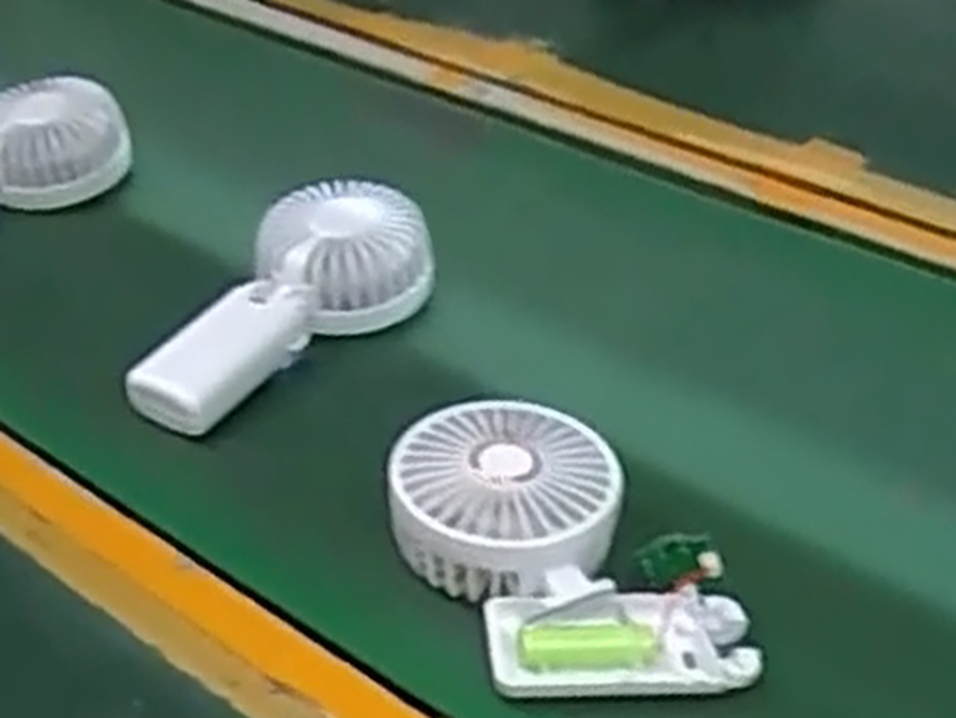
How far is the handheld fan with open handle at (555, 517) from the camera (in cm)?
52.4
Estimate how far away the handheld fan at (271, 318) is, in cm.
66.6
